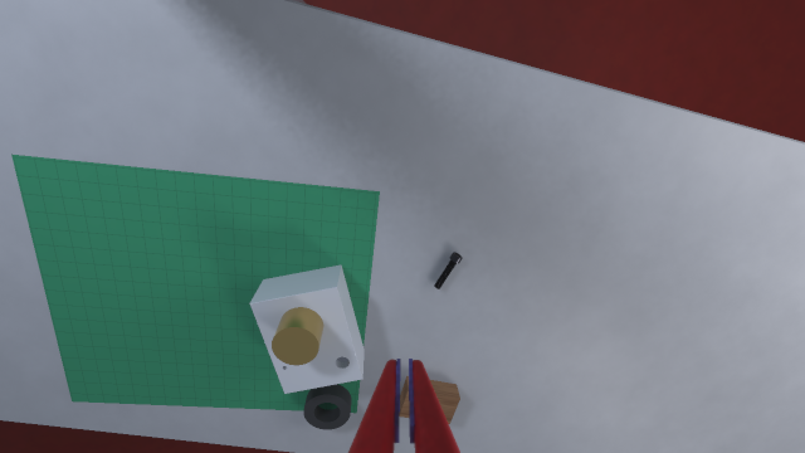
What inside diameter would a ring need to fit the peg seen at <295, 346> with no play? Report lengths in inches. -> About 1.7 inches
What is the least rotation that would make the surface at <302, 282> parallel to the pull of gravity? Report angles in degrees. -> About 0 degrees
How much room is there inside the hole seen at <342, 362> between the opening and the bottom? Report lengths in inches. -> About 0.4 inches
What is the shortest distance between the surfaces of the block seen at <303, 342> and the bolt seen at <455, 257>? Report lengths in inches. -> About 3.8 inches
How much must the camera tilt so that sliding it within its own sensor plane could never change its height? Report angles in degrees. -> About 21 degrees
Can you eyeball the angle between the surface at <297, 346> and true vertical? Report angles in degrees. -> About 90 degrees
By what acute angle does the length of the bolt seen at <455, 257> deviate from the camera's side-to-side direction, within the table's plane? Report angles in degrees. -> About 61 degrees
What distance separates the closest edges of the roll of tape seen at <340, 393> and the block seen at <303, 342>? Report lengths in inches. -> About 1.5 inches
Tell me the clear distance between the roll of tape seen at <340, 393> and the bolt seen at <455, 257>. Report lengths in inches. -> About 7.1 inches
